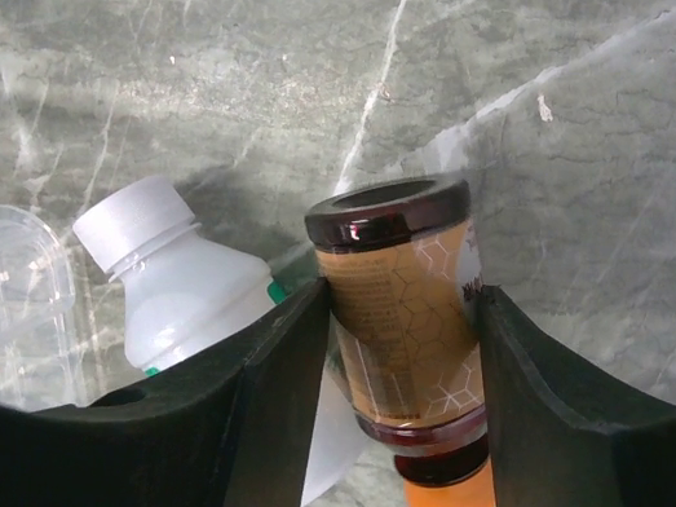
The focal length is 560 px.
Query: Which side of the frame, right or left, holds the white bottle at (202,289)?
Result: Left.
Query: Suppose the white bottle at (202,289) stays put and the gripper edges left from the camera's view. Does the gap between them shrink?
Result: Yes.
